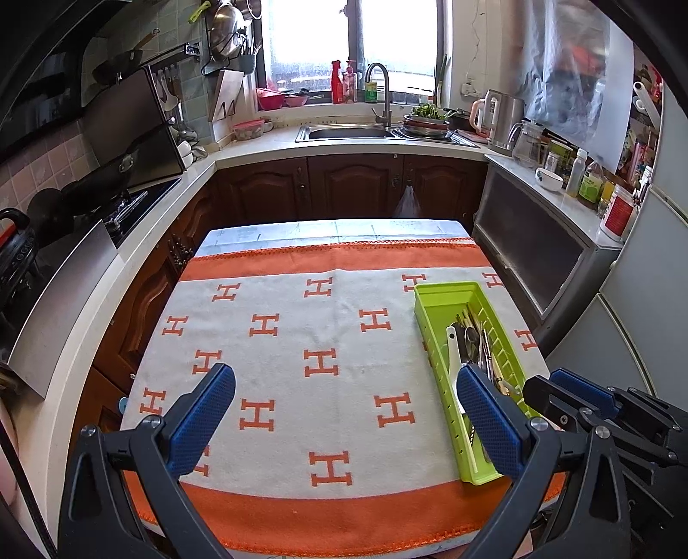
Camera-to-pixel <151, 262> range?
19 inches.
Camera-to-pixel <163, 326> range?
16 inches.
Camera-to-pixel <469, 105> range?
44 inches.
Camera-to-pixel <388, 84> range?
39 inches.
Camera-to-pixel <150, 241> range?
18 inches.
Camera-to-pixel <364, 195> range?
40 inches.
